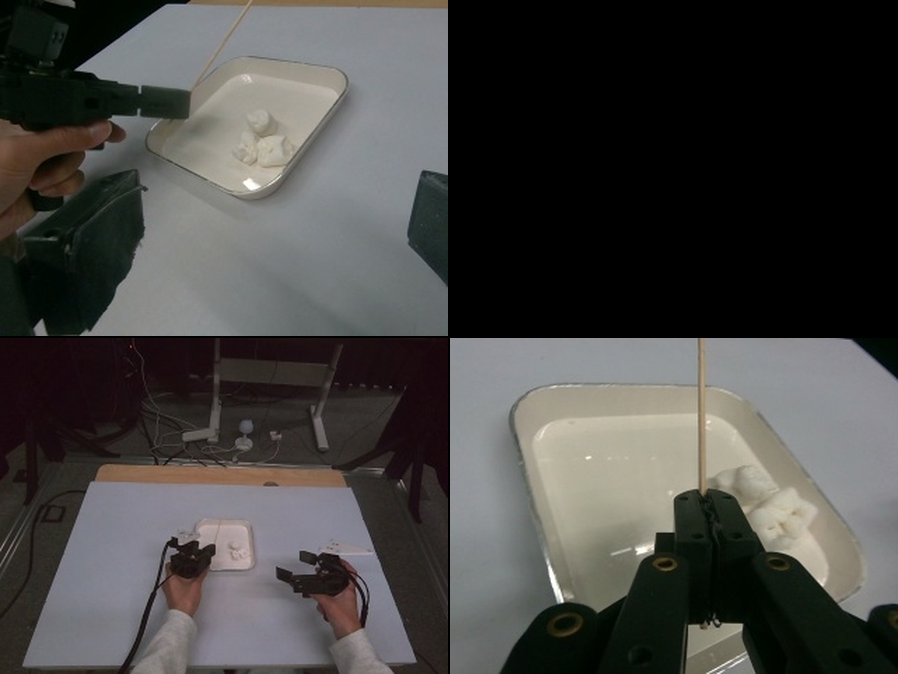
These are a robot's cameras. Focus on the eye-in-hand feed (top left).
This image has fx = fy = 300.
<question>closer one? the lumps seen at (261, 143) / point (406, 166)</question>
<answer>Point (406, 166) is closer.</answer>
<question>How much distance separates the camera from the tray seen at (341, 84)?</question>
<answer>The tray seen at (341, 84) sits about 25.1 centimetres away.</answer>
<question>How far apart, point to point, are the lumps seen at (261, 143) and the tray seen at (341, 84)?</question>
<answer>Roughly 8.8 centimetres in a straight line.</answer>
